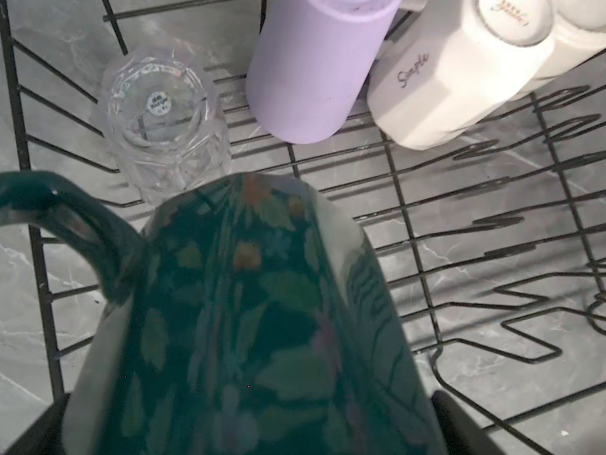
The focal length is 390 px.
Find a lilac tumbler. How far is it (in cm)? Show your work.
Pixel: (333, 8)
Edge pixels: (270, 2), (377, 51)
Size in the image = √((377 - 270)² + (51 - 2)²) = 118 px
True size ≈ 6.3 cm
Distance = focal length · true size / size in the image = 390 · 6.3 / 118 = 20.8 cm
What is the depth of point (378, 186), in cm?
32.7
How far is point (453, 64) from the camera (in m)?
0.229
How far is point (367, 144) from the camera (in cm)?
33.1
